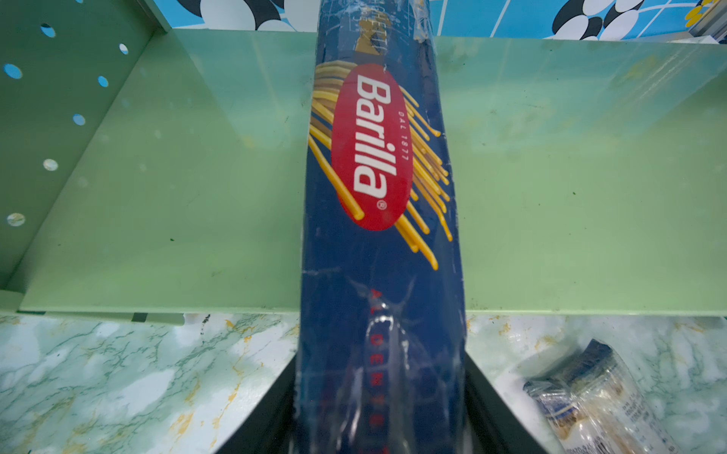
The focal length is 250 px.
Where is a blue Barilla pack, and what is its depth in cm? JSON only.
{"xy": [379, 377], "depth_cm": 6.7}
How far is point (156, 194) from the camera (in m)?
0.140
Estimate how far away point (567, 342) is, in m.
0.231
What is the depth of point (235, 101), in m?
0.169
